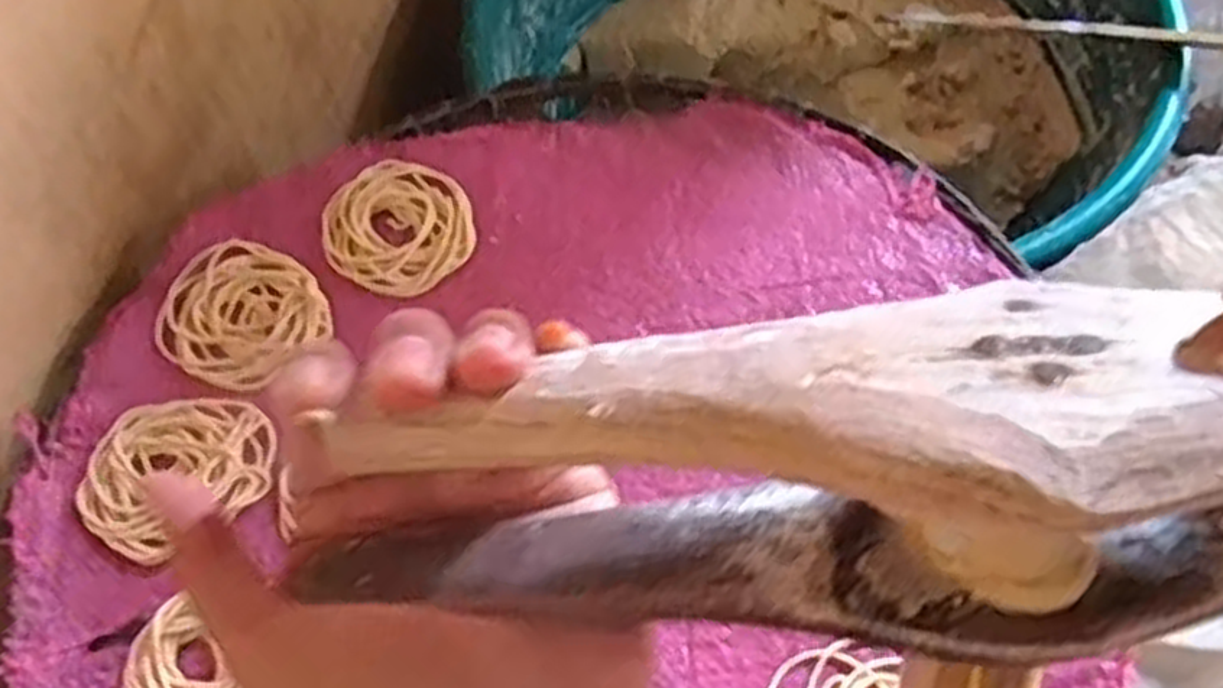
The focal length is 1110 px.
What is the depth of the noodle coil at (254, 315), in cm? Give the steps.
Edge pixels: (170, 362), (303, 265)
Real size ≈ 7.0 cm
Apparent size = √((303 - 170)² + (362 - 265)²) = 165 px
Depth = focal length · real size / apparent size = 1110 · 7.0 / 165 = 47.1 cm
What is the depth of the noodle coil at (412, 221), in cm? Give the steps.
Edge pixels: (322, 229), (476, 230)
Real size ≈ 6.9 cm
Apparent size = √((476 - 322)² + (230 - 229)²) = 154 px
Depth = focal length · real size / apparent size = 1110 · 6.9 / 154 = 49.7 cm
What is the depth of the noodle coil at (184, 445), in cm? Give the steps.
Edge pixels: (77, 485), (273, 484)
Real size ≈ 7.7 cm
Apparent size = √((273 - 77)² + (485 - 484)²) = 196 px
Depth = focal length · real size / apparent size = 1110 · 7.7 / 196 = 43.6 cm
